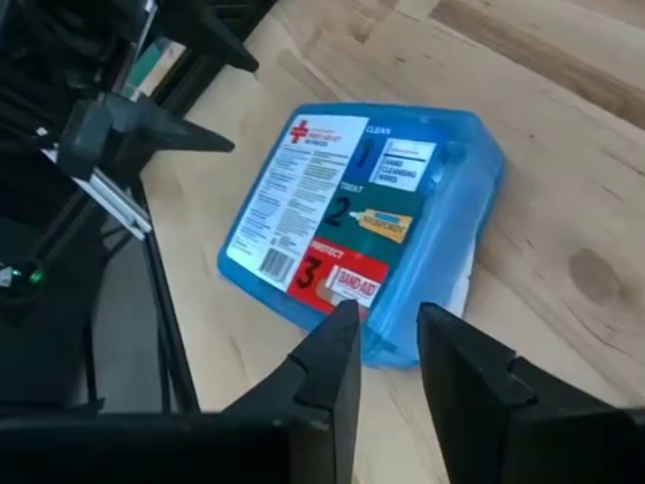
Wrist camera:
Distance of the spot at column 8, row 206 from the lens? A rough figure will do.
207 centimetres.
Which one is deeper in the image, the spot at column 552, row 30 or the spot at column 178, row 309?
The spot at column 178, row 309.
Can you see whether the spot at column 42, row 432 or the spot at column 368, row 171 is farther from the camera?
The spot at column 368, row 171.
